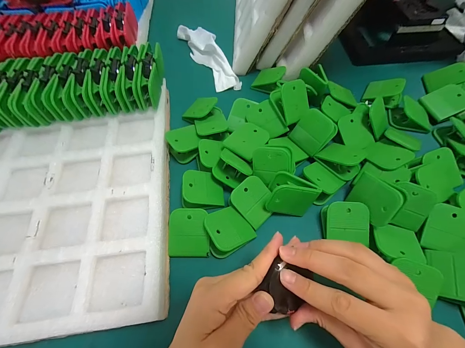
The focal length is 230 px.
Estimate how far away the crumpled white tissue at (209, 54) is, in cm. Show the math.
Edges: (181, 25), (226, 90)
Actual span ≈ 15.5 cm
Span in pixels = √((226 - 181)² + (90 - 25)²) = 79 px
Depth = focal length × actual span / span in pixels = 230 × 15.5 / 79 = 45.1 cm
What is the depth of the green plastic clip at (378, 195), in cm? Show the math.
Edges: (352, 186), (396, 214)
Actual span ≈ 6.0 cm
Span in pixels = √((396 - 352)² + (214 - 186)²) = 52 px
Depth = focal length × actual span / span in pixels = 230 × 6.0 / 52 = 26.5 cm
